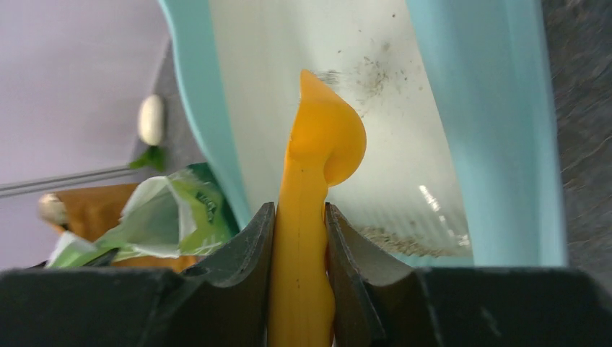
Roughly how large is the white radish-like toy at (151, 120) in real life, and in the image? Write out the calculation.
Real size ≈ 12.4 cm
Edge pixels: (151, 95), (151, 145)
Size in pixels = 145 - 95 = 50 px
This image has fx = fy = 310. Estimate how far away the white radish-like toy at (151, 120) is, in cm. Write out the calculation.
Depth = focal length · real size / size in pixels = 310 · 12.4 / 50 = 76.9 cm
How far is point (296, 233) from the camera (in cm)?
12.0
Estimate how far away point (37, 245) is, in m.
0.883
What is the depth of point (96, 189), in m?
0.734
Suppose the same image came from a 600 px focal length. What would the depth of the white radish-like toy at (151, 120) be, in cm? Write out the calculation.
Depth = focal length · real size / size in pixels = 600 · 12.4 / 50 = 148.8 cm
